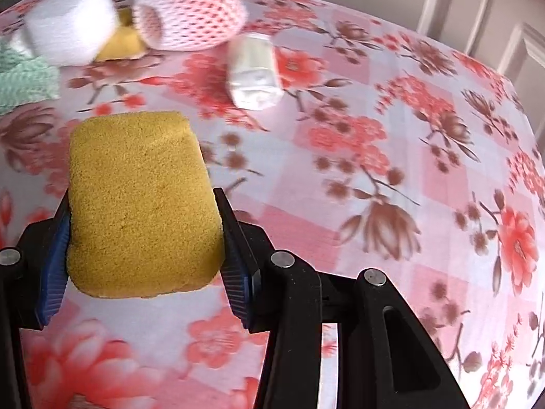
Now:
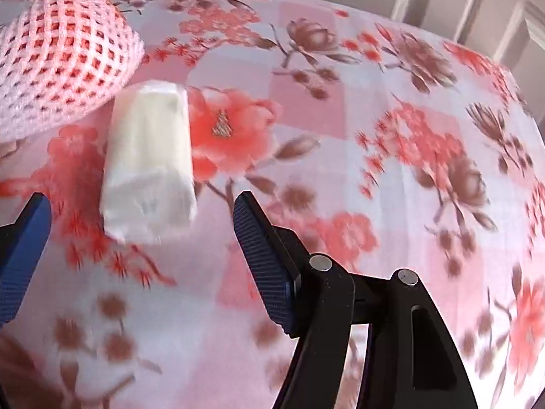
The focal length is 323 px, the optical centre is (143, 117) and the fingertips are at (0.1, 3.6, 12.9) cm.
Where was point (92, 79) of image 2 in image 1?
[222, 22]
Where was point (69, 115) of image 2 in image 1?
[204, 42]
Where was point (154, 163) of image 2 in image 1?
[260, 65]
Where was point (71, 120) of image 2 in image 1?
[202, 47]
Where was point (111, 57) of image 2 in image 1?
[234, 13]
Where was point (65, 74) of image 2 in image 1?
[208, 15]
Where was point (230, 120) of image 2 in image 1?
[297, 64]
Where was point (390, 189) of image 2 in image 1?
[396, 113]
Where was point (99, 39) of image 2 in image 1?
[229, 0]
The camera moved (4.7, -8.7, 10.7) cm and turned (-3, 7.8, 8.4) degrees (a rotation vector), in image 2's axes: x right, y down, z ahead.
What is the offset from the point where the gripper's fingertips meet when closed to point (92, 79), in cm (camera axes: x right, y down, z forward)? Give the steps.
Same point in image 1: (222, 22)
Lens distortion: too large to triangulate
Depth ≈ 17.2 cm
Right of the camera = (x − centre x) × depth ÷ focal length = (92 − 143) × 17.2 ÷ 323 = -2.7 cm
Down from the camera = (y − centre y) × depth ÷ focal length = (79 − 117) × 17.2 ÷ 323 = -2.0 cm
Offset = (right, down, depth) − fingertips = (-2.7, -2.0, 17.2) − (0.1, 3.6, 12.9) = (-2.8, -5.6, 4.3) cm
Between the fingers? no
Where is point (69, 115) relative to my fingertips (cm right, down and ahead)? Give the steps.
Same point in image 1: (204, 42)
Lens distortion: small
Without the rotation = (204, 42) rotated by (3, -7.8, -8.4) degrees = (147, 20)
Disparity in y = 20 − 115 = -95 px
Pixels from centre = 20 − 117 = -97 px
Depth = (focal length × move down − pixels from centre × move ahead) ÷ disparity = (323 × (-8.7) − (-97) × 10.7) ÷ (-95) = (-2810.1 − (-1037.9)) ÷ (-95) = -1772.2 ÷ (-95) = 18.7 cm
Right of the camera = (x − centre x) × depth ÷ focal length = (69 − 143) × 18.7 ÷ 323 = -4.3 cm
Down from the camera = (y − centre y) × depth ÷ focal length = (115 − 117) × 18.7 ÷ 323 = -0.1 cm
Offset = (right, down, depth) − fingertips = (-4.3, -0.1, 18.7) − (0.1, 3.6, 12.9) = (-4.4, -3.7, 5.8) cm
Between the fingers? no
